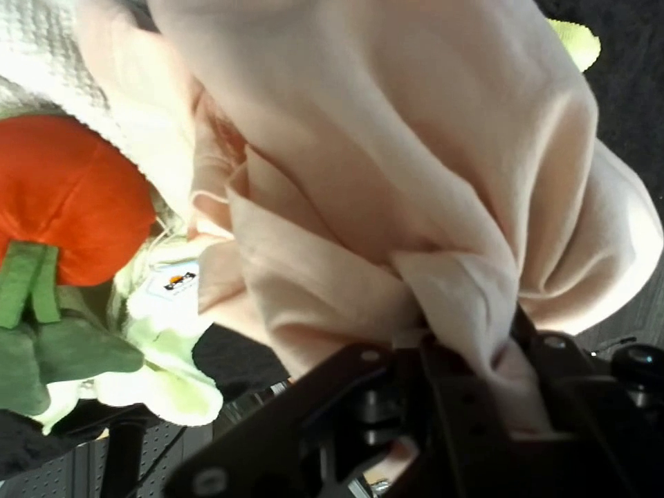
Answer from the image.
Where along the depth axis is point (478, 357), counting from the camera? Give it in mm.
114 mm

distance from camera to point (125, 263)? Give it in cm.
25.3 cm

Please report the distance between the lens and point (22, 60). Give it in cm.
19.8 cm

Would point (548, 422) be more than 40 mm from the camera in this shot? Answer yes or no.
yes

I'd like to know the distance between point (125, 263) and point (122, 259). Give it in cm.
0.4 cm

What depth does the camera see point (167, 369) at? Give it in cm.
34.8 cm

